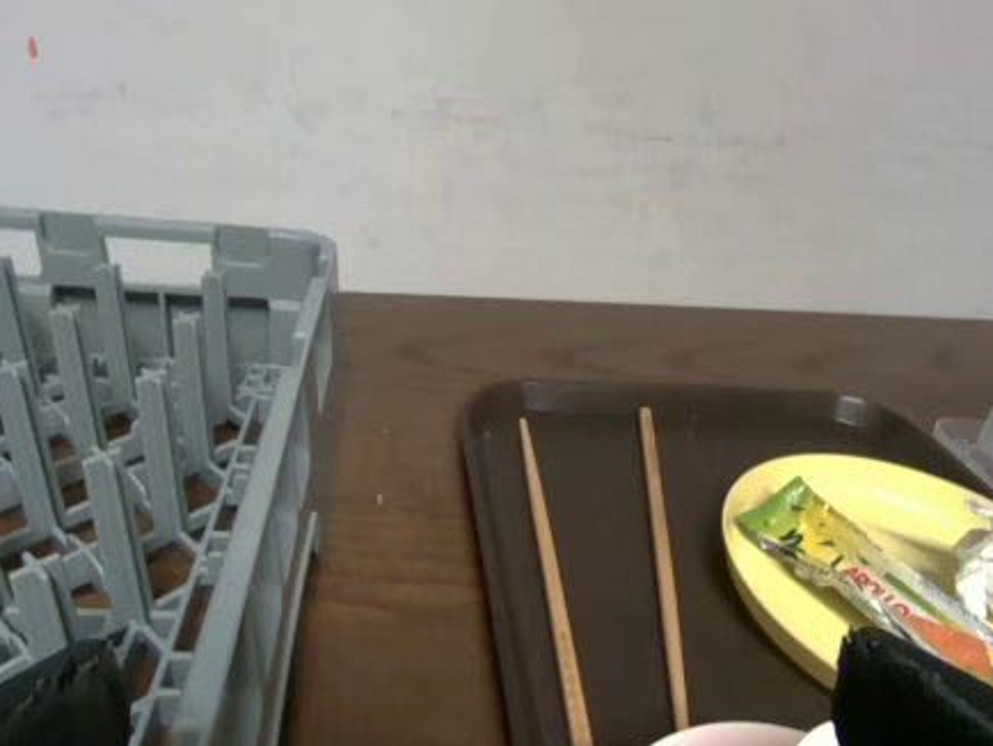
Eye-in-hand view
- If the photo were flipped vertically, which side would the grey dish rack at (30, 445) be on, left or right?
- Left.
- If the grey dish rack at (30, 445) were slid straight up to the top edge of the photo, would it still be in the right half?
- No.
